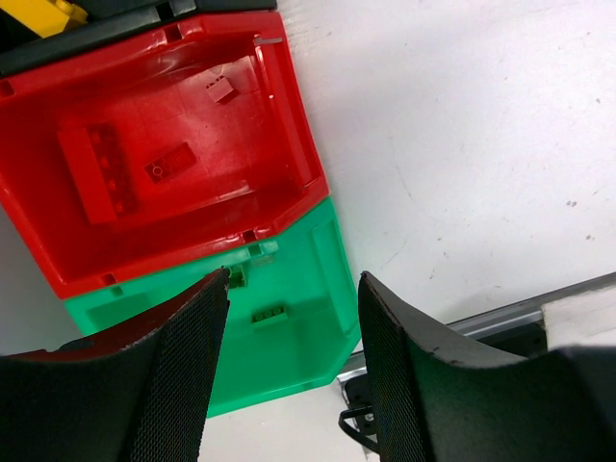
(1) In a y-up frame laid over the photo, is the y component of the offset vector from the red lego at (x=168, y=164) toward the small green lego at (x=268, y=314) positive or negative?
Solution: negative
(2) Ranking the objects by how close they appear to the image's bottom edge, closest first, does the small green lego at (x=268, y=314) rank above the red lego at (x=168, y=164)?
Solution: yes
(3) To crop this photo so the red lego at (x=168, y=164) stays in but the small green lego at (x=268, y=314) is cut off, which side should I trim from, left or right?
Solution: right
